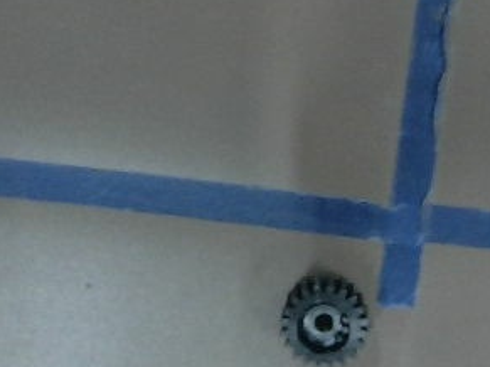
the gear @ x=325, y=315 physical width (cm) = 2.2
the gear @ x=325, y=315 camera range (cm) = 19.9
